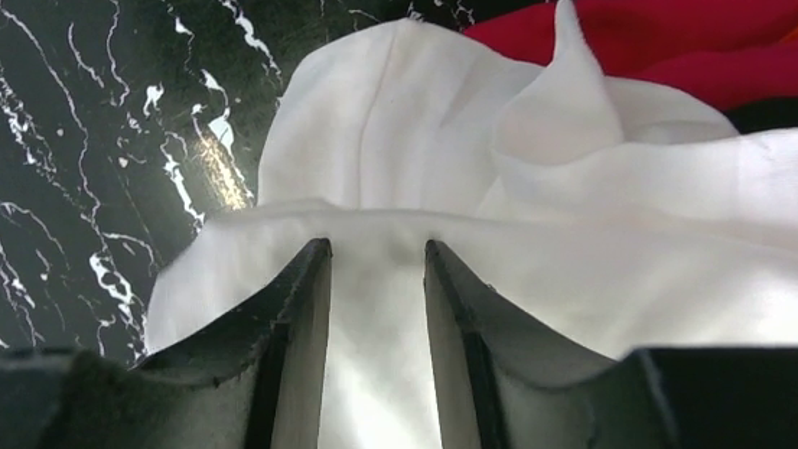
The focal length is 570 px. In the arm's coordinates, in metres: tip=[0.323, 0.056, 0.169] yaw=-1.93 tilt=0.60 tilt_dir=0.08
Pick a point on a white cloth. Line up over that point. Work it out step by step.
White cloth: pixel (611, 202)
Going straight down, the gripper lands at: (387, 232)
Error right in the picture ≈ 0.061 m
Error up in the picture ≈ 0.009 m
Picture right, in the arm's axes = (cos(yaw), sin(yaw)) = (cos(-1.93), sin(-1.93)) = (-0.352, -0.936)
Picture up, in the arm's axes = (-sin(yaw), cos(yaw)) = (0.936, -0.352)
Move = error right · picture right + error up · picture up = 0.061 · (-0.352, -0.936) + 0.009 · (0.936, -0.352) = (-0.013, -0.060) m
Target = tip + move = (0.323, 0.056) + (-0.013, -0.060) = (0.310, -0.004) m
Length of the move = √((-0.013)² + (-0.060)²) = 0.061 m
Lined up before the move (within 0.02 m)? 0.061 ≥ 0.02, so no
